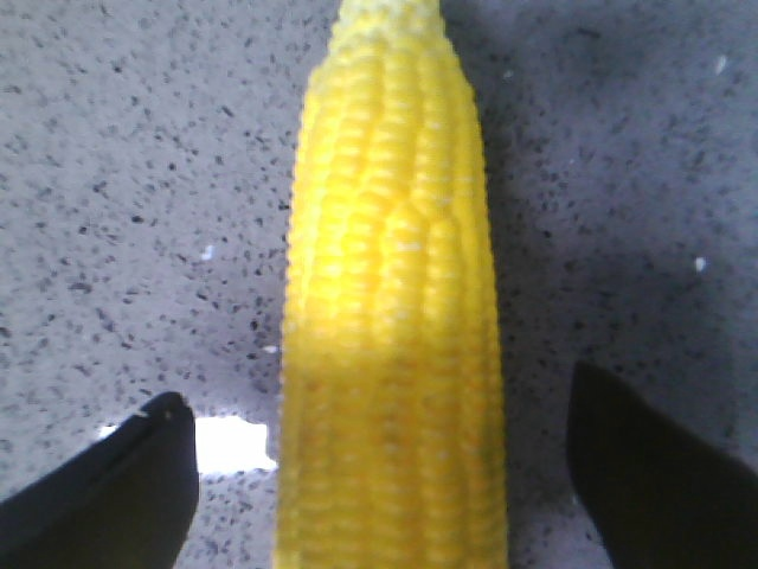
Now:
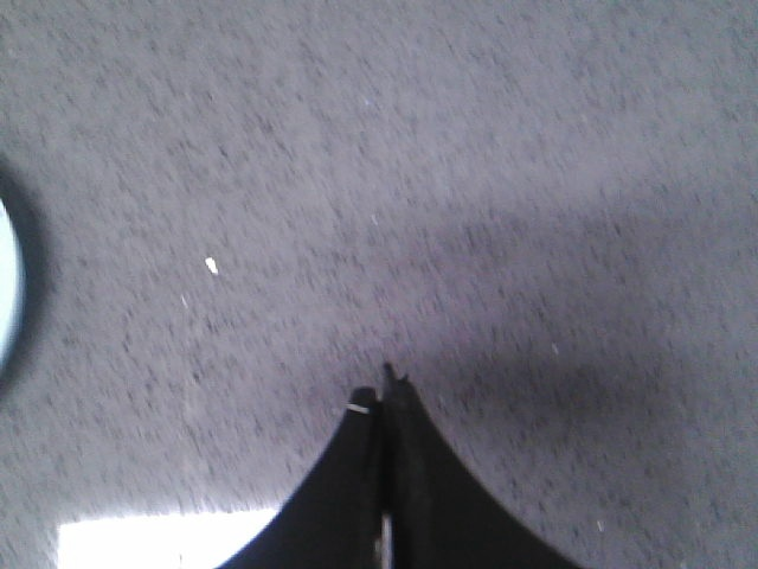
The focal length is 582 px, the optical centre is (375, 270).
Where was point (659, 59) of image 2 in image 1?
out of view
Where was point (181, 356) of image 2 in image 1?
out of view
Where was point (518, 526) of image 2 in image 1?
on the gripper
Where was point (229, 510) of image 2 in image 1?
out of view
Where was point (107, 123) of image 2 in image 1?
out of view
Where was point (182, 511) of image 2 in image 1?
out of view
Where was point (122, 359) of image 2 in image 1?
out of view
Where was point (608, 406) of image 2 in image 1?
out of view
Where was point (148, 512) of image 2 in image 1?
out of view
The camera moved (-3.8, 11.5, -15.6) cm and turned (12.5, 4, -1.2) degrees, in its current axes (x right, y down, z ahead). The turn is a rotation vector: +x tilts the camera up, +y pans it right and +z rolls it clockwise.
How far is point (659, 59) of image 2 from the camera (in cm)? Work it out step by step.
In image 1: out of view, so can't triangulate
Estimated depth ≈ 31.5 cm
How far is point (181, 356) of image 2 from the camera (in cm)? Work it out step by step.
In image 1: out of view, so can't triangulate
Estimated depth ≈ 28.0 cm
